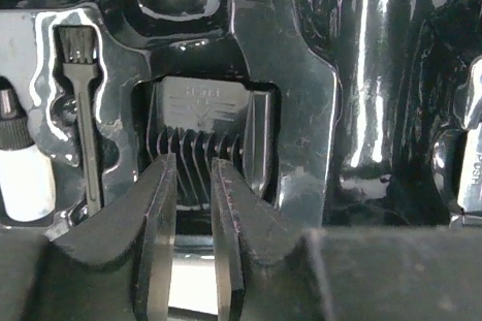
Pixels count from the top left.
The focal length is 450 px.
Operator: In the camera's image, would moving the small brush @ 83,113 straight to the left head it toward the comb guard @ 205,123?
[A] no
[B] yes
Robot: [A] no
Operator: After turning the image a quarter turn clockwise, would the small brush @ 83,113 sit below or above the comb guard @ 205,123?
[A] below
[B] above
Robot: [B] above
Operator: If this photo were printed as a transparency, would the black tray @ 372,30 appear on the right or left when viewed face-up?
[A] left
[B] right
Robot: [B] right
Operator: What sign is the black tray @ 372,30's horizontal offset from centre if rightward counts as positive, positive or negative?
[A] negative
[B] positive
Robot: [B] positive
